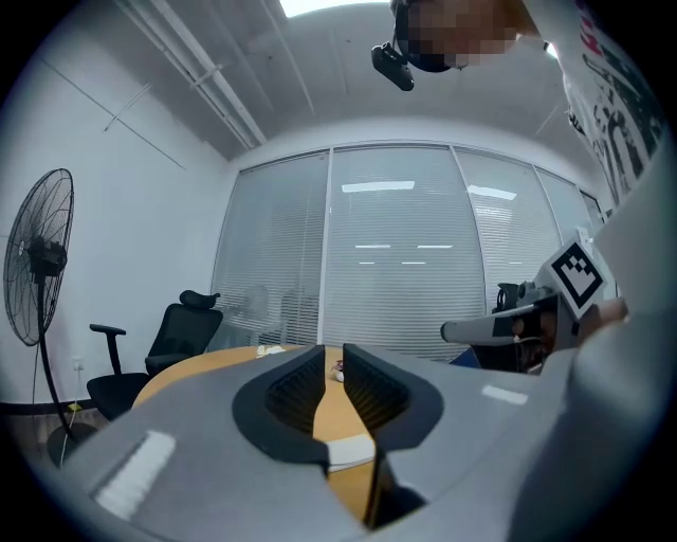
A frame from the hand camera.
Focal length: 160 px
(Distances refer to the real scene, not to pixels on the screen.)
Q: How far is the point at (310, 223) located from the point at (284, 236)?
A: 235 mm.
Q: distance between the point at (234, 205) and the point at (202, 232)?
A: 415 mm.
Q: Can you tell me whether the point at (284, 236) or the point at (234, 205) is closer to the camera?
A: The point at (284, 236).
